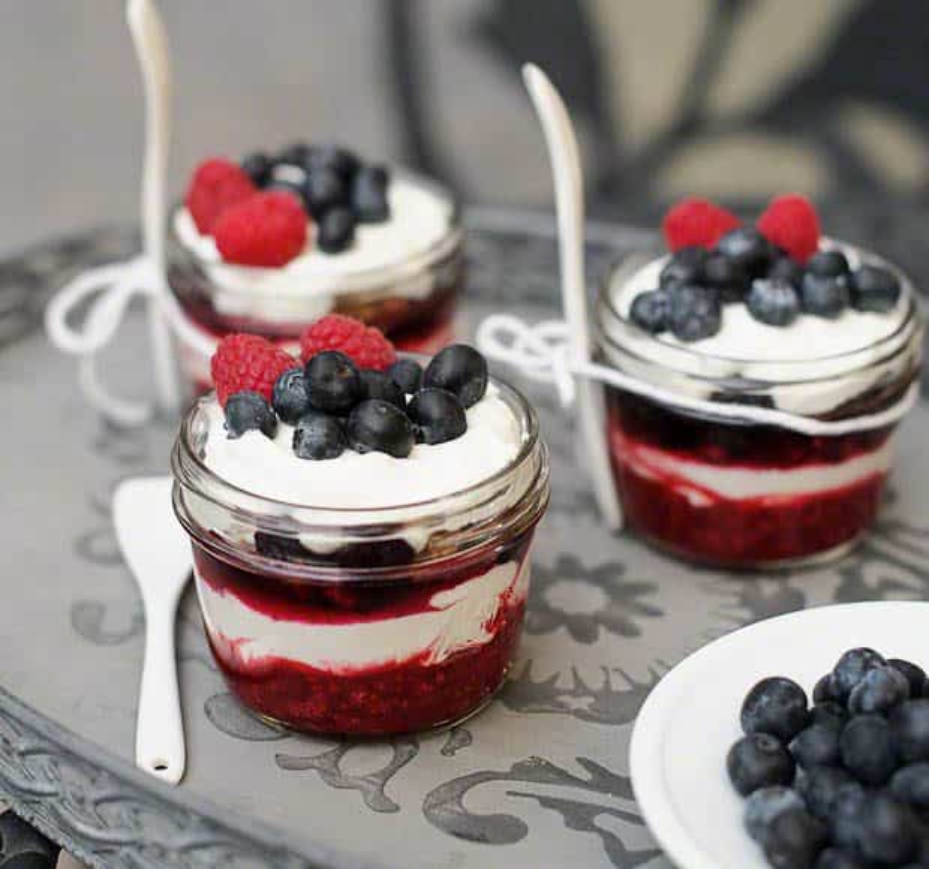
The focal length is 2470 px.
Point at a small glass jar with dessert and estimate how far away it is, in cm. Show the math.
Pixel: (358, 528)
Edge pixels: (325, 318), (397, 731)
Size in the image = sqrt((397 - 325)^2 + (731 - 318)^2) = 419 px
Actual size: about 10.1 cm
Distance = focal length * actual size / size in the image = 2470 * 10.1 / 419 = 59.5 cm
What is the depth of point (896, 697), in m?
0.55
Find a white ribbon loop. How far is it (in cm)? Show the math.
Pixel: (564, 372)
Edge pixels: (477, 342), (899, 420)
Size in the image = sqrt((899 - 477)^2 + (420 - 342)^2) = 429 px
Actual size: about 11.8 cm
Distance = focal length * actual size / size in the image = 2470 * 11.8 / 429 = 67.9 cm
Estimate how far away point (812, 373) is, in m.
0.64
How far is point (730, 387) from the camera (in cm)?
64.3
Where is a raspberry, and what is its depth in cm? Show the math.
Pixel: (348, 342)
Edge pixels: (304, 331), (396, 354)
Size in the image = sqrt((396 - 304)^2 + (354 - 331)^2) = 95 px
Actual size: about 2.3 cm
Distance = focal length * actual size / size in the image = 2470 * 2.3 / 95 = 59.8 cm
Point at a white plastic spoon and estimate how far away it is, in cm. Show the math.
Pixel: (161, 603)
Edge pixels: (149, 477), (170, 782)
Size in the image = sqrt((170 - 149)^2 + (782 - 477)^2) = 306 px
Actual size: about 8.1 cm
Distance = focal length * actual size / size in the image = 2470 * 8.1 / 306 = 65.4 cm
